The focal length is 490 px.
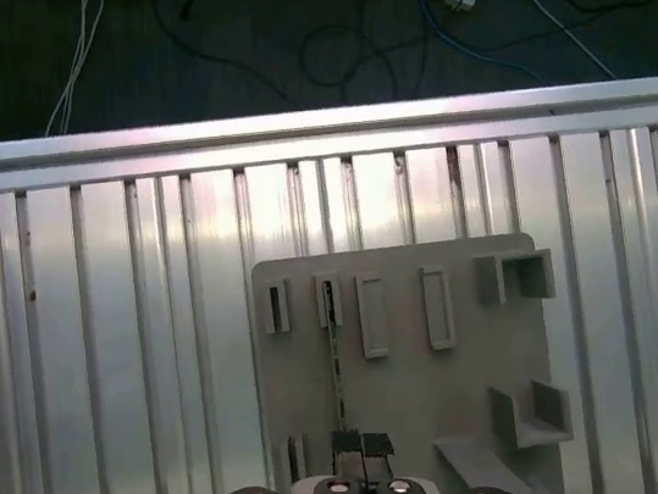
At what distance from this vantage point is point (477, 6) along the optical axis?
1.246 meters

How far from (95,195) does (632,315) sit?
0.409m

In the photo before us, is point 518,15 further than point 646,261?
Yes

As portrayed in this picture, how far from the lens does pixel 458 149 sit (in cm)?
36.4

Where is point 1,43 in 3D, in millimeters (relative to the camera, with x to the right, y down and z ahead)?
(-808, -503, 1195)

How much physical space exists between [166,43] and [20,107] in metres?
0.391

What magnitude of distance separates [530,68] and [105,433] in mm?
1272

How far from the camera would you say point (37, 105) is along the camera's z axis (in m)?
1.181

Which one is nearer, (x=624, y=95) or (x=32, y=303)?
(x=32, y=303)

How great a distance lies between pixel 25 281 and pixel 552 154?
403 millimetres

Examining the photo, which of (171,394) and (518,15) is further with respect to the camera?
(518,15)

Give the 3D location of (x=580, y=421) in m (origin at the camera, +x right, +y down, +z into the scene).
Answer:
(0.186, 0.129, 0.351)

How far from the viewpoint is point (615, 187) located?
368mm

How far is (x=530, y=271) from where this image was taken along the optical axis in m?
0.333

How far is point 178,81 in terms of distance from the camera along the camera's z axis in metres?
1.195

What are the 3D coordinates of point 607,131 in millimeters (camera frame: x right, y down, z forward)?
(212, -88, 370)

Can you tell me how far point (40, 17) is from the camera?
3.942ft

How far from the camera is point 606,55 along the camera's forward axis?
1.259 m

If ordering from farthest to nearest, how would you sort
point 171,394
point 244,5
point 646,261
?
point 244,5 > point 646,261 > point 171,394

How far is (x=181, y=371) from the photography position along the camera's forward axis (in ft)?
1.129

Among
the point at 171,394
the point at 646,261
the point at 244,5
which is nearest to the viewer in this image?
the point at 171,394

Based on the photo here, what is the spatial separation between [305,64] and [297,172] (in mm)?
936

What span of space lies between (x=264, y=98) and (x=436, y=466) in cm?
103.4
